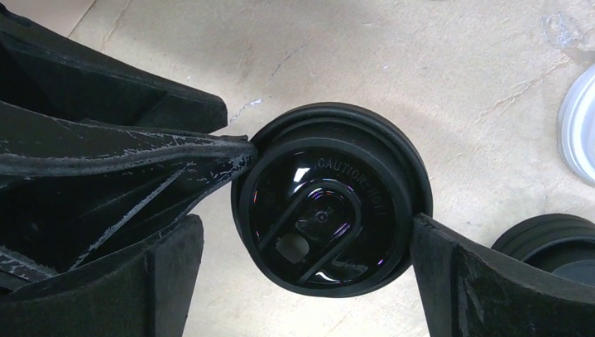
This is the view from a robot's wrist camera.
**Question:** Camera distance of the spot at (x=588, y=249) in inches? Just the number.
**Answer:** 8.3

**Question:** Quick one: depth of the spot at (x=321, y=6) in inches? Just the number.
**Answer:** 8.8

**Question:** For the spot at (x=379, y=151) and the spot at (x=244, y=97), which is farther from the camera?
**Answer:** spot at (x=244, y=97)

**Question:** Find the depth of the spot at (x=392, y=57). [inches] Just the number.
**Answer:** 9.0

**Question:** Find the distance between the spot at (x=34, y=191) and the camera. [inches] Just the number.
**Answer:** 3.9

